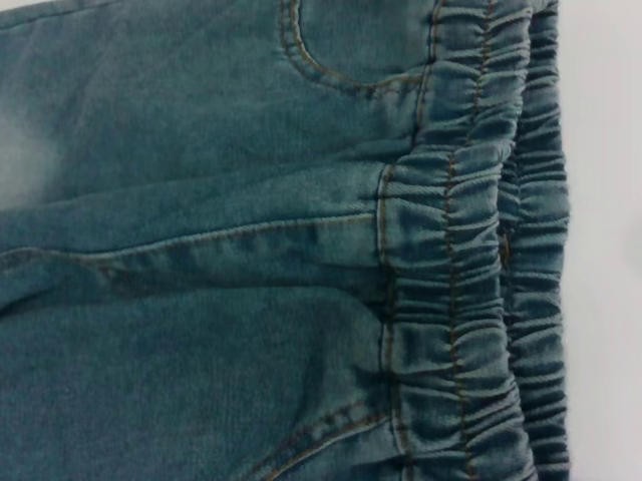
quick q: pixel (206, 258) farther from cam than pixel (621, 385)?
Yes
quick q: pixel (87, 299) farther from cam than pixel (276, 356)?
Yes
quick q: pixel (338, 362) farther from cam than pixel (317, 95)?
No
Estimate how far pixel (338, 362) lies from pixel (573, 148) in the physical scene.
Approx. 5.1in
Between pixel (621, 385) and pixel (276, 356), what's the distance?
Approx. 4.9in
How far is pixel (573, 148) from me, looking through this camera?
Approx. 9.8in
